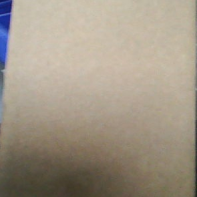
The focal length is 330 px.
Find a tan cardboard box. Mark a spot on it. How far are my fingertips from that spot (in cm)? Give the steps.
Where the fingertips would meet: pixel (90, 135), depth ≈ 12.0 cm
Tan cardboard box: pixel (100, 64), depth ≈ 8.6 cm
Forward = object depth - fingertip depth = 8.6 - 12.0 = -3.4 cm
Right of the fingertips ≈ 0.3 cm
Down from the fingertips ≈ -2.7 cm
Total distance = √(forward² + right² + down²) = √((-3.4)² + 0.3² + (-2.7)²) = 4.4 cm
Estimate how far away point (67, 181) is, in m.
0.082
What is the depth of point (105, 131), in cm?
8.5
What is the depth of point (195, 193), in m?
0.083
